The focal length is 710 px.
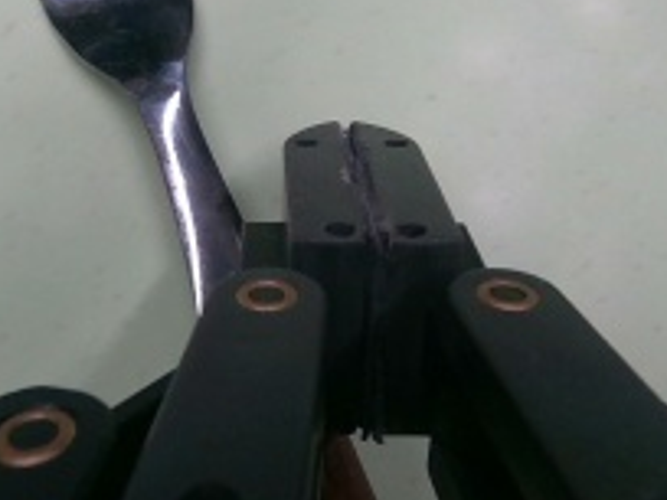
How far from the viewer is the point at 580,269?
116mm

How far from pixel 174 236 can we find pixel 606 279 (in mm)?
69

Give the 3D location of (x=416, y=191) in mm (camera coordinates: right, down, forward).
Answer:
(10, -7, 87)

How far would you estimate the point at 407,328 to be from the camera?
0.080m

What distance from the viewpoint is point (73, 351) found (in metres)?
0.101

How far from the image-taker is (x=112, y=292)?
0.104 metres

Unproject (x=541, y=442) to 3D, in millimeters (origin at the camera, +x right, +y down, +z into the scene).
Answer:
(16, 15, 56)

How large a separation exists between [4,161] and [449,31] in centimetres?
7.7

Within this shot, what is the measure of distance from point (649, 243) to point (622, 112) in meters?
0.023

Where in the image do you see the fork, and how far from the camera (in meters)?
[145,34], 0.114 meters

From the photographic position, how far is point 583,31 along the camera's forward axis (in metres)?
0.128

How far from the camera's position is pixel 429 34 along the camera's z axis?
123mm

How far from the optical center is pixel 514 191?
11.8 centimetres

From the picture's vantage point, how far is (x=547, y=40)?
126mm

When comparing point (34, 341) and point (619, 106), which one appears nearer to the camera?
point (34, 341)

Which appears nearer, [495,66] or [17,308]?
[17,308]

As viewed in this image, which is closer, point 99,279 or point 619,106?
point 99,279
